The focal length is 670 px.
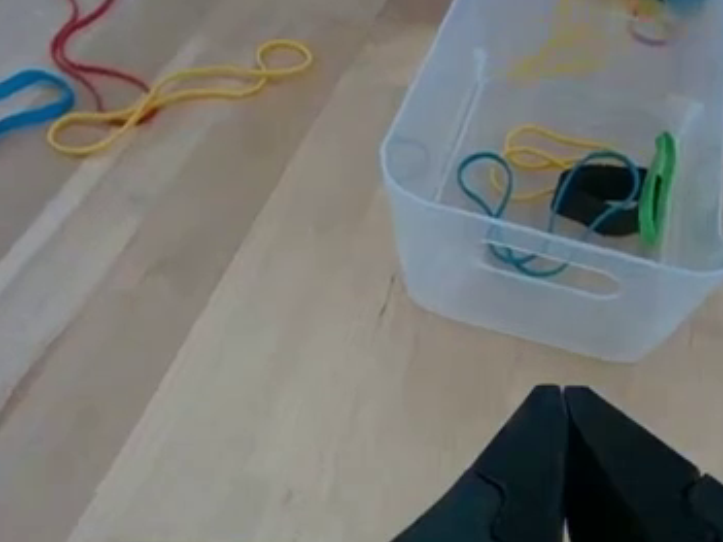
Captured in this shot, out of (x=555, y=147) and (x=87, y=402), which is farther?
(x=555, y=147)

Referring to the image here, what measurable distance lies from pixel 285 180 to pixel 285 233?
0.035 m

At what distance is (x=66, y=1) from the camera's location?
0.440 metres

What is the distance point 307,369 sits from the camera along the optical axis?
0.288m

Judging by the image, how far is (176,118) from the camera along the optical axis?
1.245 ft

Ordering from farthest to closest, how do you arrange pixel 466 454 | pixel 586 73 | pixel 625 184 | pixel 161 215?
pixel 586 73 > pixel 161 215 > pixel 625 184 > pixel 466 454

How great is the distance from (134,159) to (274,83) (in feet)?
0.290

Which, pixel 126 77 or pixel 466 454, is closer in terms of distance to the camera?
pixel 466 454

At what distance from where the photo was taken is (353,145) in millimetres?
365

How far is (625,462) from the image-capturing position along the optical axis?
0.236ft

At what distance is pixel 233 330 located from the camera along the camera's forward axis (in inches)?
11.84

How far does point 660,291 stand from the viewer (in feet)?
0.755

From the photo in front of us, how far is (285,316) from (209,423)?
2.21 inches

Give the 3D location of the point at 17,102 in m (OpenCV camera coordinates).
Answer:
(-0.176, -0.087, 0.387)

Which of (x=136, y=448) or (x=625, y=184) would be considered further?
(x=625, y=184)

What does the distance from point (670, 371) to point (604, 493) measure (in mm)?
234

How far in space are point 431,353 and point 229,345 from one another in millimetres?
86

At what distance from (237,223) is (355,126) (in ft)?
0.288

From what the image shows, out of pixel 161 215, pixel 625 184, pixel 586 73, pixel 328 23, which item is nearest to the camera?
pixel 625 184

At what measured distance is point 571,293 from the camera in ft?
0.818

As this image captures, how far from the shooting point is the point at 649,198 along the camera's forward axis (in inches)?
12.09

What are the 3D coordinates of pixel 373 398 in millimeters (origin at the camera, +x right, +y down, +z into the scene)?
(6, 53, 278)

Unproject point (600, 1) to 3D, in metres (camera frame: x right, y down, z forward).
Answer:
(0.128, -0.145, 0.346)
